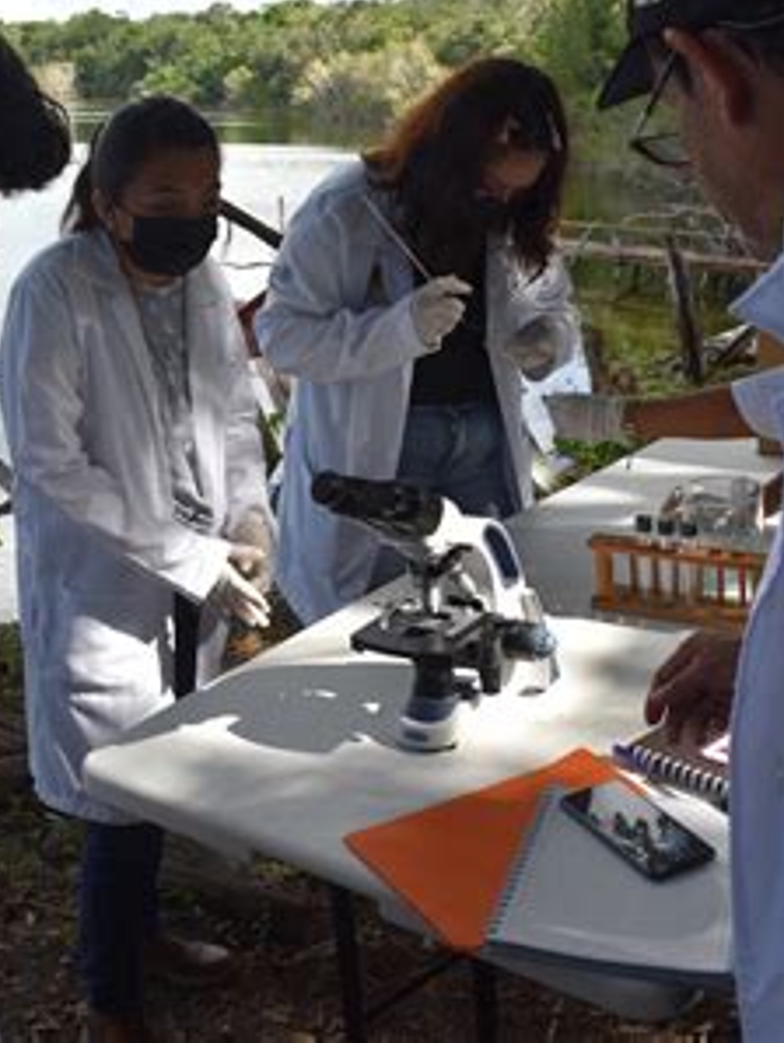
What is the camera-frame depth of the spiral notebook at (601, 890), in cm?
145.6
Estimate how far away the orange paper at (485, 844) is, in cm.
159.1
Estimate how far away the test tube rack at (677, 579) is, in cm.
239.1
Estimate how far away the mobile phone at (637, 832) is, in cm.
157.5
